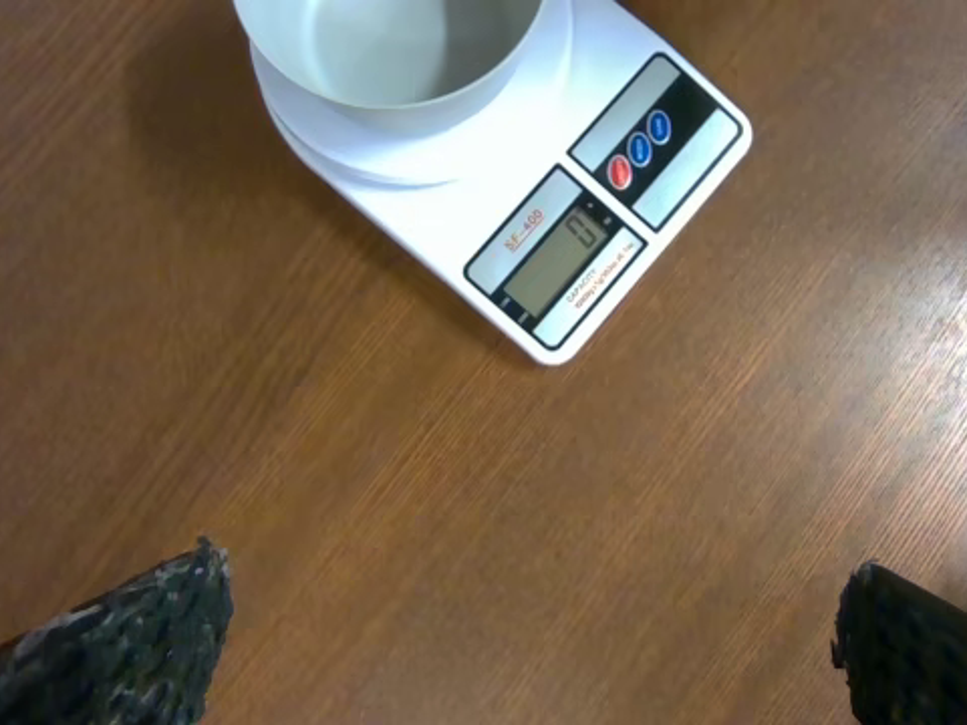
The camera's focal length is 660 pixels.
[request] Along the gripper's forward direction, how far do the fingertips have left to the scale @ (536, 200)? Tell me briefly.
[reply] Approx. 227mm.
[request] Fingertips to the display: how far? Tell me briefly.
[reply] 220mm away.
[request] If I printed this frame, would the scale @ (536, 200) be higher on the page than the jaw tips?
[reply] Yes.
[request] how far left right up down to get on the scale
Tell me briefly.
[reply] 4mm left and 9mm up to line up with the scale.
